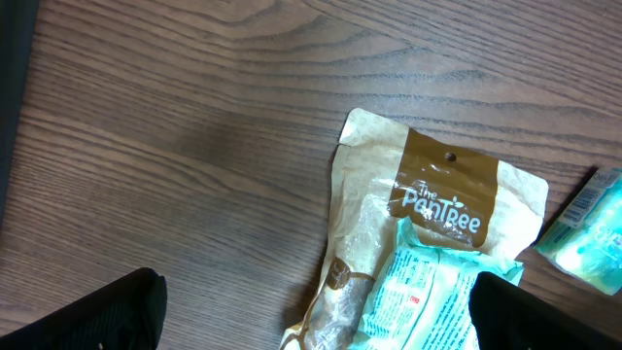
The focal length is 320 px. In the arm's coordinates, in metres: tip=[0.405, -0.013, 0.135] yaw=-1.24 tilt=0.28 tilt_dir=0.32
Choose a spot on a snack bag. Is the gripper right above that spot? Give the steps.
Snack bag: at (469, 199)
Going straight down, the gripper lands at: (310, 188)
Offset right in the image ≈ 0.105 m
Offset up in the image ≈ -0.001 m
Image right, in the arm's axes = (cos(yaw), sin(yaw)) = (cos(-1.24), sin(-1.24)) = (0.325, -0.946)
Image up, in the arm's axes = (-sin(yaw), cos(yaw)) = (0.946, 0.325)
Move = offset right × image right + offset up × image up = 0.105 × (0.325, -0.946) + (-0.001) × (0.946, 0.325) = (0.033, -0.100) m
New position = tip + move = (0.405, -0.013) + (0.033, -0.100) = (0.438, -0.113) m
Distance to move = √(0.033² + (-0.100)²) = 0.105 m
Lined up (within 0.02 m)? 0.105 ≥ 0.02, so no
